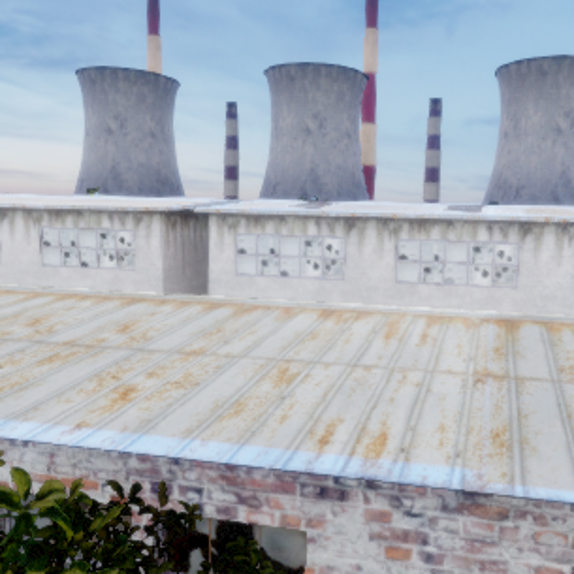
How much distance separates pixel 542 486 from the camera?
5163mm

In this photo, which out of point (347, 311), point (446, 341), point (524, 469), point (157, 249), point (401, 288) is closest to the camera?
point (524, 469)

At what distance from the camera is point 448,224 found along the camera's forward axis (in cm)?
2676

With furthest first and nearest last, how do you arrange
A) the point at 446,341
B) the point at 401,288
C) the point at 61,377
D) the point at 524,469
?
the point at 401,288 → the point at 446,341 → the point at 61,377 → the point at 524,469

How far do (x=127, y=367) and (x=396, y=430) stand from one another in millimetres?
4209

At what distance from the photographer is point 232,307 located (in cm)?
1222

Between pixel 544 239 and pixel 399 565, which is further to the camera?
pixel 544 239

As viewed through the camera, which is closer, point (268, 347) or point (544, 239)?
point (268, 347)

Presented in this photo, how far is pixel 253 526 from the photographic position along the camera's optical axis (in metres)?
14.7

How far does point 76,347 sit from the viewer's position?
9957 mm

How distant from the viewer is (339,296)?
28.8 metres

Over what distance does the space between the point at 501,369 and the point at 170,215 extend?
86.3 ft

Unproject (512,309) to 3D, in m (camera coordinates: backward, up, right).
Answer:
(-26.07, -1.05, 10.25)

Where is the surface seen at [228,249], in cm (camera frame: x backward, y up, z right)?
(-3048, 177, -270)

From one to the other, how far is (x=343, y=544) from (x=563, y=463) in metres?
2.34

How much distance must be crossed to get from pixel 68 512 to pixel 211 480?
371 cm

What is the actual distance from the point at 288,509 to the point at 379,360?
322 cm

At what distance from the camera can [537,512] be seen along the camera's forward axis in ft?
17.2

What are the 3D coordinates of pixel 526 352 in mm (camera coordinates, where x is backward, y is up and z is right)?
(-8837, -1026, 3698)

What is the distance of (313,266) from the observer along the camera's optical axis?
46.0 m

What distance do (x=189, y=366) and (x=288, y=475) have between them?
3220 millimetres

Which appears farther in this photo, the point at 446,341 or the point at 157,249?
the point at 157,249

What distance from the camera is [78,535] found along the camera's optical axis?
2.86 m
